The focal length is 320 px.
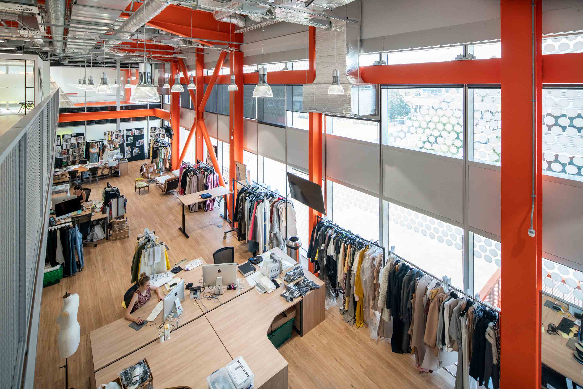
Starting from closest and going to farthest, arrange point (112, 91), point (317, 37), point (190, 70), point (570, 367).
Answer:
point (570, 367)
point (317, 37)
point (190, 70)
point (112, 91)

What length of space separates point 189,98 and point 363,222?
10097 mm

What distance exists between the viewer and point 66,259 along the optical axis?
21.6 feet

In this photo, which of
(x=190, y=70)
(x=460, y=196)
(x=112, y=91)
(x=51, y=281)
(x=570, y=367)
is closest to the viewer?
(x=570, y=367)

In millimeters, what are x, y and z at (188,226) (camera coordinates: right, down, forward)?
(-2996, 917, 9203)

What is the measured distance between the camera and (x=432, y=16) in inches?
156

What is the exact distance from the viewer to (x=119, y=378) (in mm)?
3227

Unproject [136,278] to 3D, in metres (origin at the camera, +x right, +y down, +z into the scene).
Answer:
(-2.70, 1.46, 5.53)

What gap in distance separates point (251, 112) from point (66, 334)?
258 inches

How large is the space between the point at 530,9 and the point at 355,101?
2.19 m

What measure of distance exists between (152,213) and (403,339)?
8.35 metres

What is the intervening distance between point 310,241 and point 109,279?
426 centimetres

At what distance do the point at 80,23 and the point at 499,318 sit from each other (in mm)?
6476

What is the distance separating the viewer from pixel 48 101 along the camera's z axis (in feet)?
9.93

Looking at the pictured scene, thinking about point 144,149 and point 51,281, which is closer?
point 51,281

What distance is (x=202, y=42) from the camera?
7699mm

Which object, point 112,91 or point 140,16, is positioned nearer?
point 140,16

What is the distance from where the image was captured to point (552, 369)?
3273 mm

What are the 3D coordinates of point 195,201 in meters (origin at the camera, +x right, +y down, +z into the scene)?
(-2.54, 0.18, 8.34)

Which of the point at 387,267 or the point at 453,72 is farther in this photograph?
the point at 387,267

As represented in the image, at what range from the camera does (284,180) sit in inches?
297

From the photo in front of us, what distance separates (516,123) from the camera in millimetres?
3068

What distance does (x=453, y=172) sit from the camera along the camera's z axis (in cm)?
409
